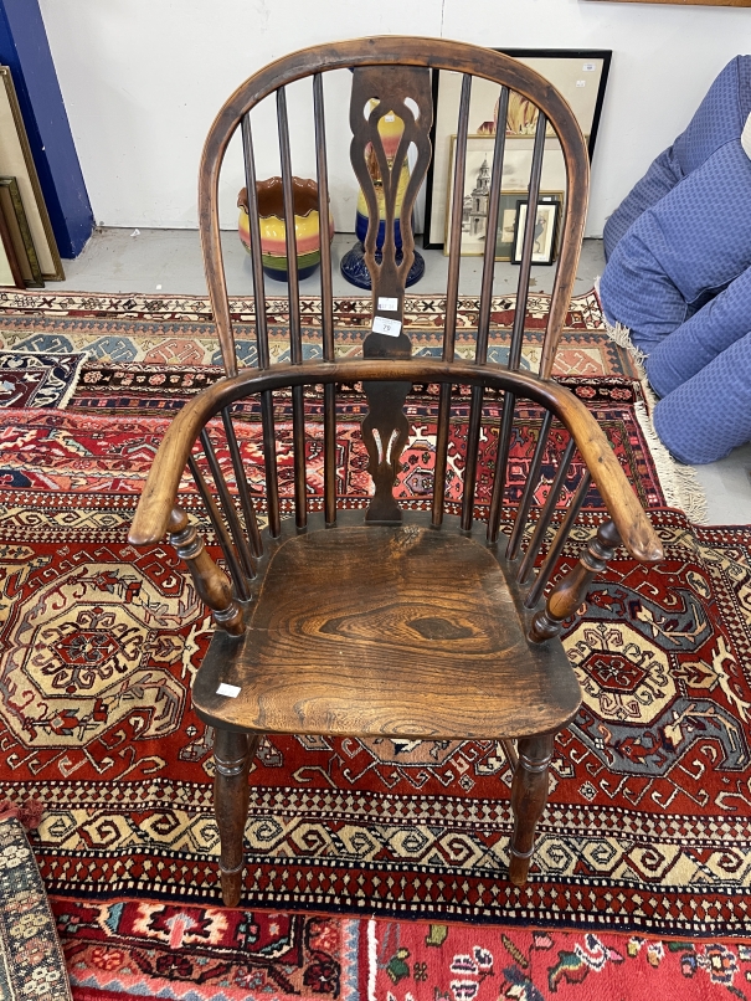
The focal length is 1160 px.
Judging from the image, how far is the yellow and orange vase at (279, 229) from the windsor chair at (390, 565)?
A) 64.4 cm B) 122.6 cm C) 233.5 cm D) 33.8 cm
B)
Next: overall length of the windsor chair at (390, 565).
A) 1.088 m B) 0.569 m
A)
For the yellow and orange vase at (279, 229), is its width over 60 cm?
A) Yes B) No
B)
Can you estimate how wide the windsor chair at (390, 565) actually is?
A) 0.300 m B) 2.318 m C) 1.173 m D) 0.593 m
D)
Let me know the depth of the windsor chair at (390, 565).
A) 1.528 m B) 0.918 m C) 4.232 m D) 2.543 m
A)
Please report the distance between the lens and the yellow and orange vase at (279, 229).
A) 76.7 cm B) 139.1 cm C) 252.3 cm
C)
